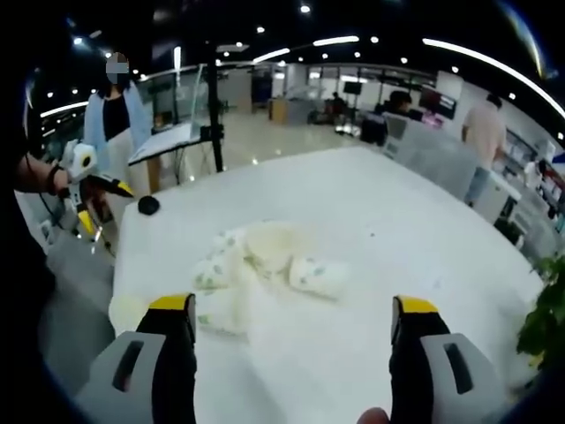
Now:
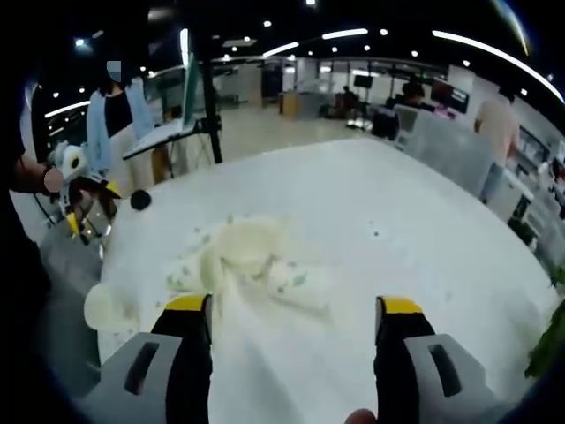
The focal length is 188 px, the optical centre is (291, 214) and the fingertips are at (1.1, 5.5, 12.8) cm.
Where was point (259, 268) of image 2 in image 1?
[282, 263]
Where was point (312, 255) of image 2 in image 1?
[320, 254]
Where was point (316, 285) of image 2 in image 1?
[335, 277]
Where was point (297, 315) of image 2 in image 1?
[317, 303]
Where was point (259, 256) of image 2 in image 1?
[282, 254]
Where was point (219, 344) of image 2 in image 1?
[248, 333]
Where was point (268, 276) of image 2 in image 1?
[290, 270]
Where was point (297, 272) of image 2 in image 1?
[316, 266]
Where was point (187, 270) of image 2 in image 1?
[218, 269]
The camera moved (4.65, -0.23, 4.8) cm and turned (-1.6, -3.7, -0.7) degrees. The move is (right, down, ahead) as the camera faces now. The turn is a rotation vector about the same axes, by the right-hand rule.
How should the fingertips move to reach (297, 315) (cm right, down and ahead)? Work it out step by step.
In image 1: (317, 303)
Lens distortion: small
Corrected for the turn = (317, 303) rotated by (1.6, 3.7, 0.7) degrees = (328, 298)
Parallax in x = 328 - 297 = 31 px
Pixels from centre = 328 - 291 = 37 px
Depth = (focal length × move right - pixels from centre × move ahead) / parallax = (188 × 4.65 - 37 × 4.8) / 31 = (874.2 - 177.6) / 31 = 696.6 / 31 = 22.5 cm
Right of the camera ≈ 0.8 cm
Down from the camera ≈ 13.5 cm
Offset = (right, down, depth) - fingertips = (0.8, 13.5, 22.5) - (1.1, 5.5, 12.8) = (-0.3, 8.0, 9.7) cm
Between the fingers? no
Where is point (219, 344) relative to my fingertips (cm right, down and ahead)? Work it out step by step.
In image 1: (248, 333)
Lens distortion: too large to triangulate
Depth ≈ 18.8 cm
Right of the camera ≈ -9.5 cm
Down from the camera ≈ 16.9 cm
Offset = (right, down, depth) - fingertips = (-9.5, 16.9, 18.8) - (1.1, 5.5, 12.8) = (-10.6, 11.4, 6.0) cm
Between the fingers? no
